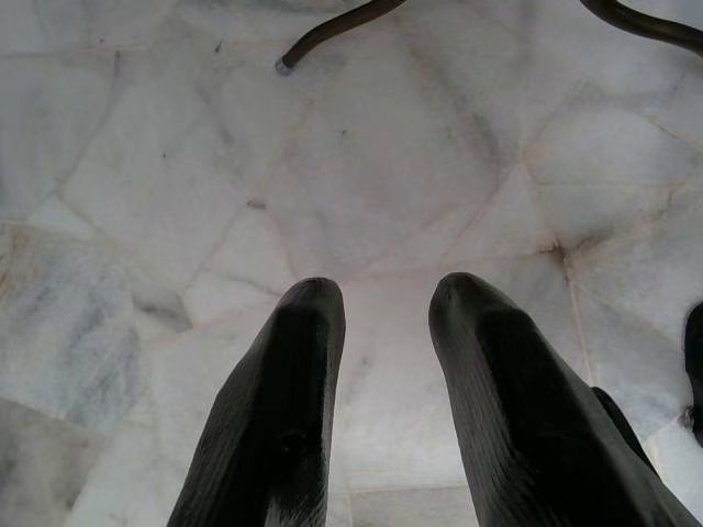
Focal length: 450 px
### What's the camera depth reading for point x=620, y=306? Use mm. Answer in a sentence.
The depth of point x=620, y=306 is 621 mm.

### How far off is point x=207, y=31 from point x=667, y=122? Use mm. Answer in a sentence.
The vector from point x=667, y=122 to point x=207, y=31 has a length of 755 mm.

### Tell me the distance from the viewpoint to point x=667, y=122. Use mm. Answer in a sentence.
Seen from the camera, point x=667, y=122 lies at a depth of 626 mm.

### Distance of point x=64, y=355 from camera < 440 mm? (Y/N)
N

